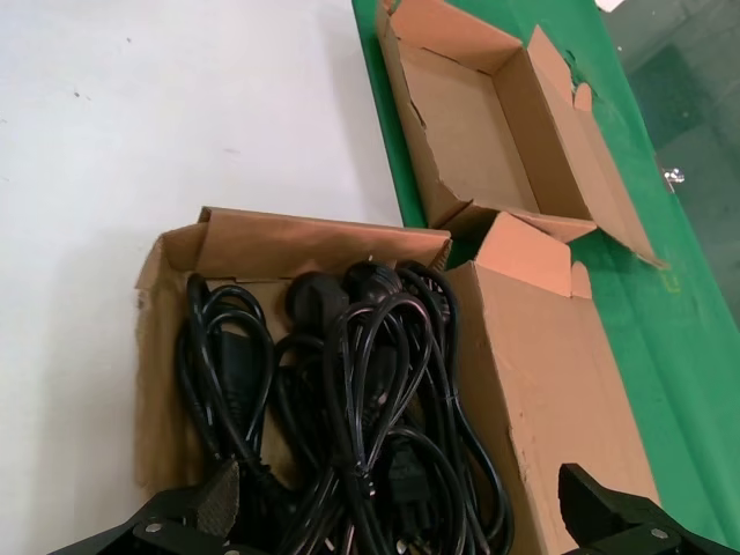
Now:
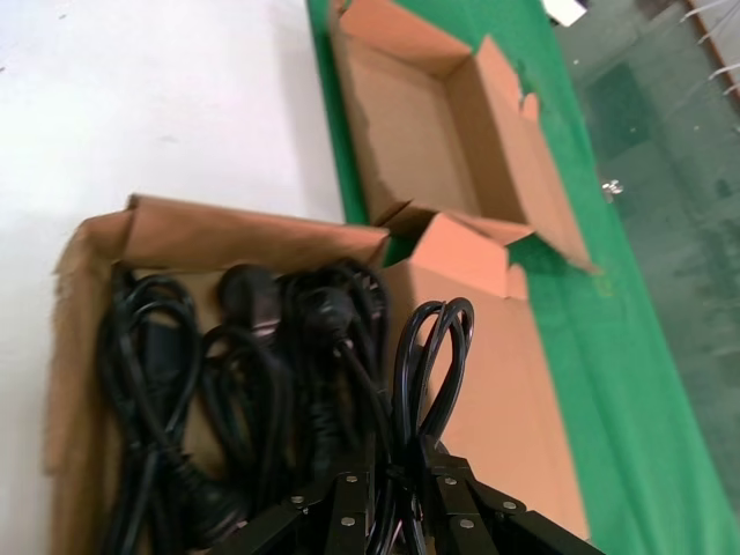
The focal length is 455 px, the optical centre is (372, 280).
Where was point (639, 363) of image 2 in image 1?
[715, 362]
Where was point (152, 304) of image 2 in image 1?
[224, 315]
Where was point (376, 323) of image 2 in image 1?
[444, 327]
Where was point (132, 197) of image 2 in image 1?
[203, 210]
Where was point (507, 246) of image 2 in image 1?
[568, 243]
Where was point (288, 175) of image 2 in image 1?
[345, 180]
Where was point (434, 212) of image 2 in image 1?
[495, 211]
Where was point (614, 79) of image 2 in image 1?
[662, 62]
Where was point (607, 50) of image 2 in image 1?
[653, 33]
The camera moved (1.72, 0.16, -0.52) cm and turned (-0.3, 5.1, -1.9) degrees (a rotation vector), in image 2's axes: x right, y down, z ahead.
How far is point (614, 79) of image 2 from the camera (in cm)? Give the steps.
Match in image 1: (662, 62)
Lens distortion: small
Corrected for the turn = (662, 62) rotated by (0.3, -5.1, 1.9) degrees = (615, 79)
Shift in x = 615 - 614 = 1 px, too small to triangulate
Depth by eye: about 374.8 cm
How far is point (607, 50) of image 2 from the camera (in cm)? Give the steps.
Match in image 1: (653, 33)
Lens distortion: small
Corrected for the turn = (653, 33) rotated by (0.3, -5.1, 1.9) degrees = (608, 51)
Shift in x = 608 - 607 = 1 px, too small to triangulate
Depth by eye: about 390.8 cm
